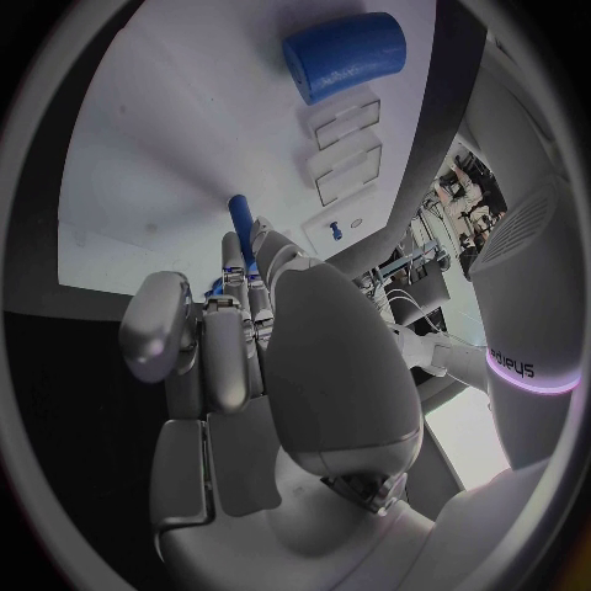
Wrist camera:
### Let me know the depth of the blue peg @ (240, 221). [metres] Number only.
0.12

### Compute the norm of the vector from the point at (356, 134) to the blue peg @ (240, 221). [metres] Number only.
0.11

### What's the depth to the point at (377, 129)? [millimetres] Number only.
115

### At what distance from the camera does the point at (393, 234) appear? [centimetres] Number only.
41

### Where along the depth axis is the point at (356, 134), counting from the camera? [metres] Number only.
0.11

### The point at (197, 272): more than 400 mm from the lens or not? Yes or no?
No.

